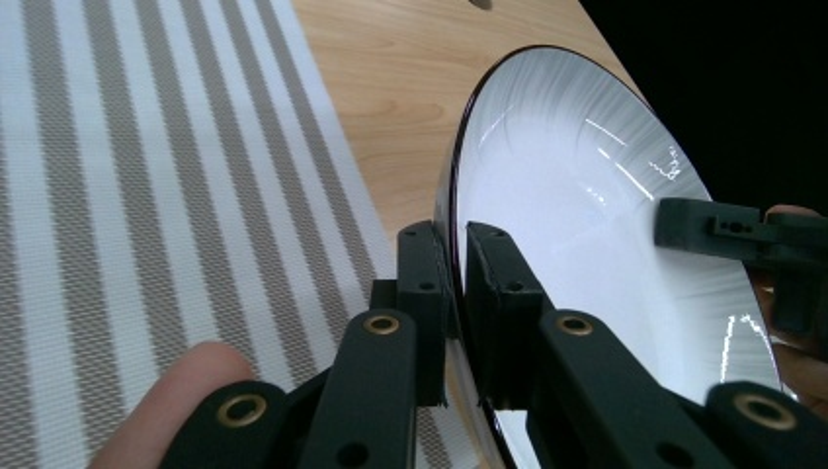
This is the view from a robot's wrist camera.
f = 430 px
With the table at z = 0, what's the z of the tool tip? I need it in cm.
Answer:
The drop is 10.0 centimetres.
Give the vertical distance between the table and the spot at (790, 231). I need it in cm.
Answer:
It's 13.0 centimetres up.
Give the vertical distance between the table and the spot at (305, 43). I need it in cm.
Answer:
It's 0.0 centimetres up.
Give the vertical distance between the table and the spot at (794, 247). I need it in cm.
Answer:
It's 12.8 centimetres up.
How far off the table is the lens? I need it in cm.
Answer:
It's 18.3 centimetres up.
